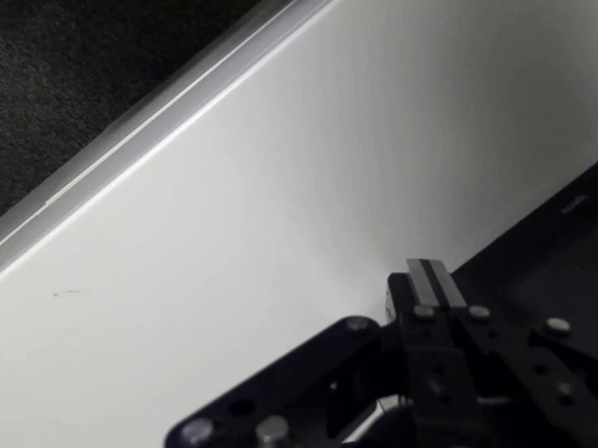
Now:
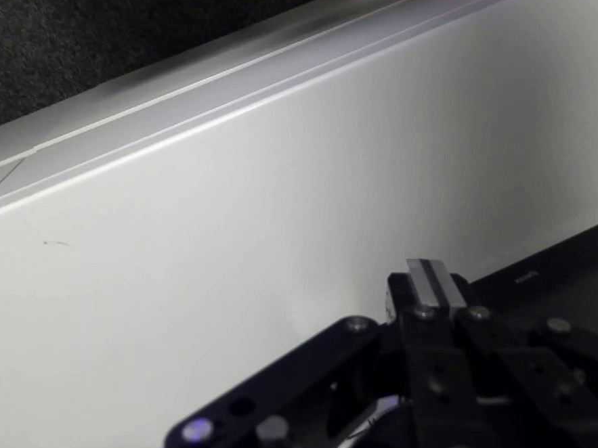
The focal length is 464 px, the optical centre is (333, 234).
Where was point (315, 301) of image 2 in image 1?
[348, 286]
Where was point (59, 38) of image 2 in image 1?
[63, 93]
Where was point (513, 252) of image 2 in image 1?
[556, 180]
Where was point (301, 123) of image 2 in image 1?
[276, 102]
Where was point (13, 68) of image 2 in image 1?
[31, 133]
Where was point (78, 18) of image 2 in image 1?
[74, 68]
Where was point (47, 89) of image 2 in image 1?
[67, 144]
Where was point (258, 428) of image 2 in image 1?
on the gripper
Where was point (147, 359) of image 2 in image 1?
[194, 384]
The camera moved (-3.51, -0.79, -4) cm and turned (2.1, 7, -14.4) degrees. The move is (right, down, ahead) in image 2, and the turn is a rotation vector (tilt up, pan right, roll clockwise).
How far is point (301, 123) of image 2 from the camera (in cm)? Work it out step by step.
Match in image 1: (276, 102)
Lens distortion: small
With the camera's turn undone = (276, 102) rotated by (-2.1, -7, 14.4) degrees = (252, 101)
Shift in x = 252 − 301 = -49 px
Pixels from centre = 252 − 333 = -81 px
Depth = (focal length × move right − pixels from centre × move ahead) ÷ shift = (464 × (-3.51) − (-81) × (-4)) ÷ (-49) = (-1628.64 − 324) ÷ (-49) = -1952.64 ÷ (-49) = 39.8 cm
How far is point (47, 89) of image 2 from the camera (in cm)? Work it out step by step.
Match in image 1: (67, 144)
Lens distortion: small
With the camera's turn undone = (67, 144) rotated by (-2.1, -7, 14.4) degrees = (21, 80)
Shift in x = 21 − 47 = -26 px
Pixels from centre = 21 − 333 = -312 px
Depth = (focal length × move right − pixels from centre × move ahead) ÷ shift = (464 × (-3.51) − (-312) × (-4)) ÷ (-26) = (-1628.64 − 1248) ÷ (-26) = -2876.64 ÷ (-26) = 110.6 cm
